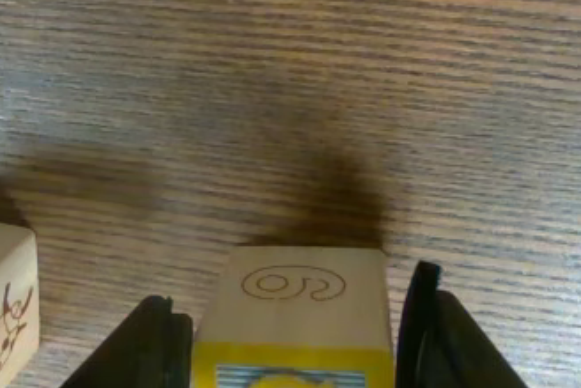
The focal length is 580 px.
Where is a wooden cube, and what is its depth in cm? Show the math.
Position in the image: (291, 358)
Edge pixels: (195, 343), (390, 343)
Apparent size = 390 - 195 = 195 px
Real size ≈ 2.9 cm
Distance = focal length × real size / apparent size = 580 × 2.9 / 195 = 8.6 cm
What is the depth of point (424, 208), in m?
0.11
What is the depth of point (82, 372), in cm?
6.5
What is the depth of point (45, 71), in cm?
11.3
